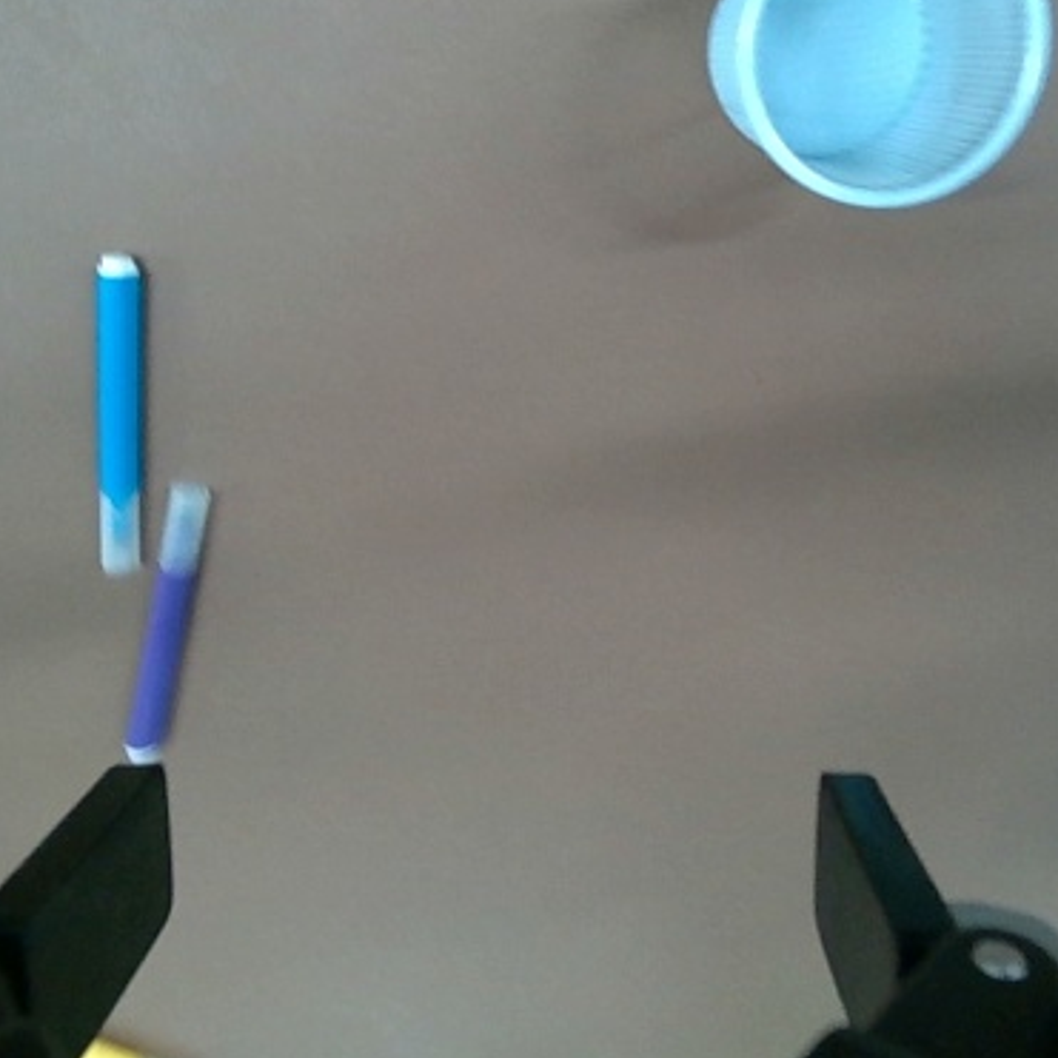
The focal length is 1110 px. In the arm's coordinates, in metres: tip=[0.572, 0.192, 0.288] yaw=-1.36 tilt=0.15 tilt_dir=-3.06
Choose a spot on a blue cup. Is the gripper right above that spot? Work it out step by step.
Blue cup: at (882, 44)
Spot straight below the gripper: (556, 353)
Gap right in the picture: about 0.122 m
Gap up in the picture: about 0.118 m
Picture right, in the arm's axes = (cos(yaw), sin(yaw)) = (cos(-1.36), sin(-1.36)) = (0.209, -0.978)
Picture up, in the arm's axes = (-sin(yaw), cos(yaw)) = (0.978, 0.209)
Move = gap right * picture right + gap up * picture up = 0.122 * (0.209, -0.978) + 0.118 * (0.978, 0.209) = (0.141, -0.095) m
Target = tip + move = (0.572, 0.192) + (0.141, -0.095) = (0.713, 0.097) m
Length of the move = sqrt(0.141^2 + (-0.095)^2) = 0.170 m
Lined up (within 0.02 m)? 0.170 >= 0.02, so no
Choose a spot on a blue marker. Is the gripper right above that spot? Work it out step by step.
Blue marker: at (118, 406)
Spot straight below the gripper: (556, 353)
Gap right in the picture: about -0.178 m
Gap up in the picture: about -0.017 m
Picture right, in the arm's axes = (cos(yaw), sin(yaw)) = (cos(-1.36), sin(-1.36)) = (0.209, -0.978)
Picture up, in the arm's axes = (-sin(yaw), cos(yaw)) = (0.978, 0.209)
Move = gap right * picture right + gap up * picture up = -0.178 * (0.209, -0.978) + (-0.017) * (0.978, 0.209) = (-0.054, 0.171) m
Target = tip + move = (0.572, 0.192) + (-0.054, 0.171) = (0.518, 0.363) m
Length of the move = sqrt((-0.054)^2 + 0.171^2) = 0.179 m
Lined up (within 0.02 m)? 0.179 >= 0.02, so no
